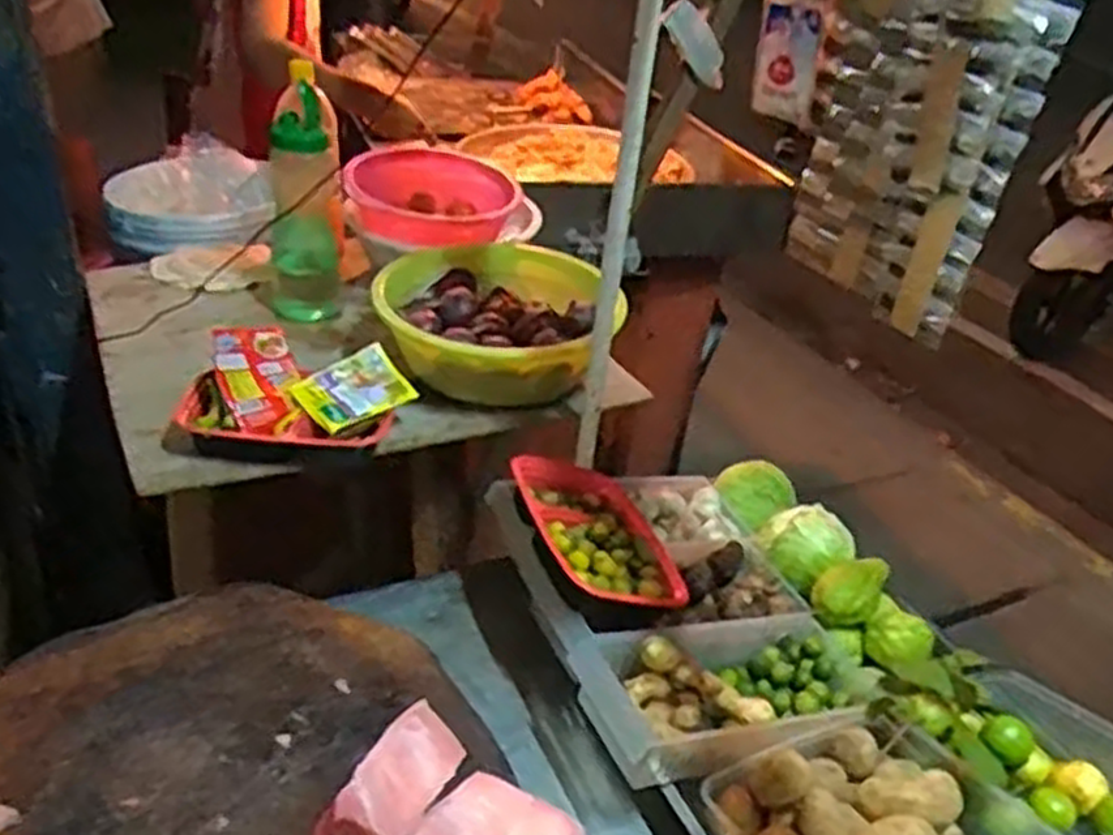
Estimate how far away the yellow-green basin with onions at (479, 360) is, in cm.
121.0
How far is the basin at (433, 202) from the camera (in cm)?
139.0
